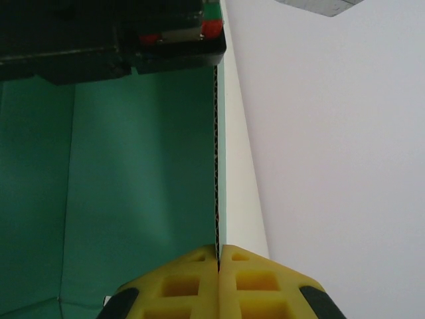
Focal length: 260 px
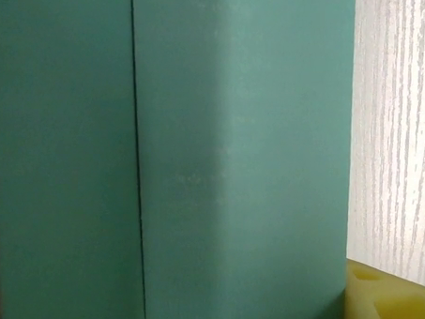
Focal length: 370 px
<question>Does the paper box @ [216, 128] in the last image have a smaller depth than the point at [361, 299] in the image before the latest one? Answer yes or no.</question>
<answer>Yes</answer>
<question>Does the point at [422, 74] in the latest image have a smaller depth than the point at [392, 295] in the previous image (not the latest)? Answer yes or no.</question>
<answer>Yes</answer>
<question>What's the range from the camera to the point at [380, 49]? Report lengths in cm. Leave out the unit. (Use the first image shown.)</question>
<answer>41.0</answer>
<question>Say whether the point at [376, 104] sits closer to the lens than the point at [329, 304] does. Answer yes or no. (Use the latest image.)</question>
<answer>No</answer>
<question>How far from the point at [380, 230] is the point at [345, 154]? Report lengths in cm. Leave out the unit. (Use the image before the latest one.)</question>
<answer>15.9</answer>
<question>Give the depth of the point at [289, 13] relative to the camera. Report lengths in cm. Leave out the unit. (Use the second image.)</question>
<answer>6.6</answer>
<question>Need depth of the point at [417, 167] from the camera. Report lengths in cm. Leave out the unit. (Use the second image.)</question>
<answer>16.3</answer>
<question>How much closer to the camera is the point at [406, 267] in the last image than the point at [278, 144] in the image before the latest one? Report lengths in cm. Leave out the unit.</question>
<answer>34.5</answer>
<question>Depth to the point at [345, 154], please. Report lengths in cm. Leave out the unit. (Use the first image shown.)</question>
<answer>47.1</answer>
